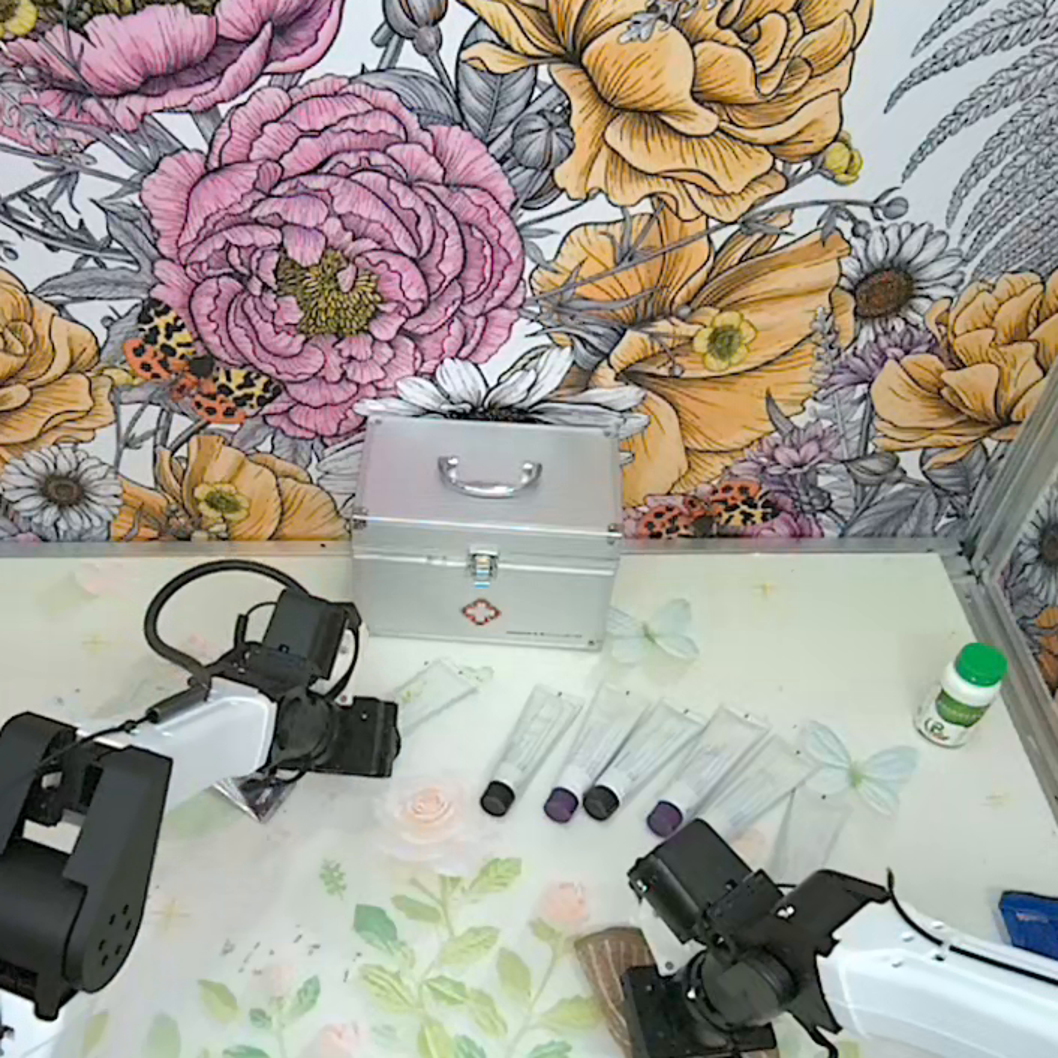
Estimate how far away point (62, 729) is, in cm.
61.2
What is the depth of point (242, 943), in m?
0.944
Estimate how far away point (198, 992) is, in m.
0.920
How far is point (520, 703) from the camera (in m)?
1.106
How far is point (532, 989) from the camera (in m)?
0.920
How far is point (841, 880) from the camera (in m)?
0.656
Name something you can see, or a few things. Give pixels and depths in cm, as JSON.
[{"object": "white bottle green cap", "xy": [952, 714], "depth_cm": 103.4}]
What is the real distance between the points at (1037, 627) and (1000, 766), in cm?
22.1
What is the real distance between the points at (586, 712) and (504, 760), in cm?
10.8
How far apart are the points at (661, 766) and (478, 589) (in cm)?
23.8
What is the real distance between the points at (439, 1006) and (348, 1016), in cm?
7.4
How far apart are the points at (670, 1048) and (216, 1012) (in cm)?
35.8
